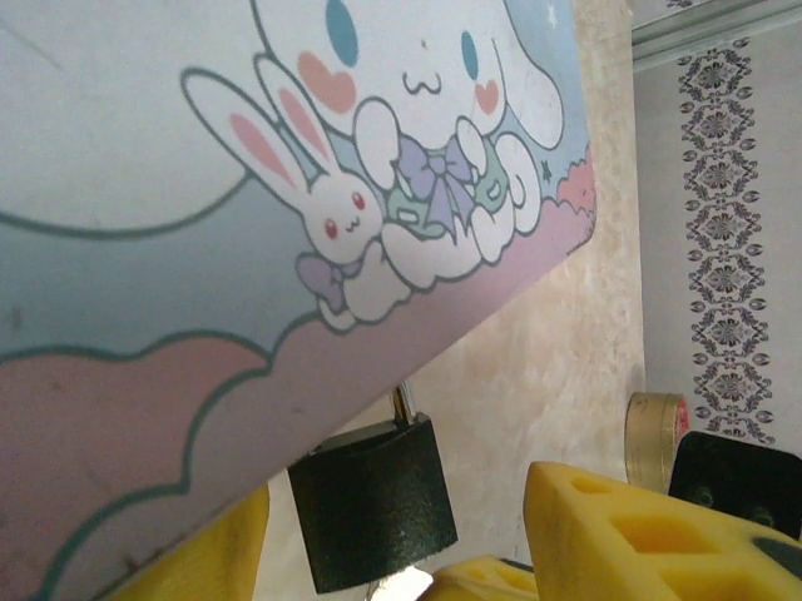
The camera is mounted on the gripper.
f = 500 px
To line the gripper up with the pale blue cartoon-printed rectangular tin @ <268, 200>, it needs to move 1.4 centimeters left.
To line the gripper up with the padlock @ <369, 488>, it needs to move 0.5 centimeters left.
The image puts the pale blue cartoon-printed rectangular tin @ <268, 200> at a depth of 5.2 centimeters.
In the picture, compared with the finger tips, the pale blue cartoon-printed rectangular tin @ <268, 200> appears higher.
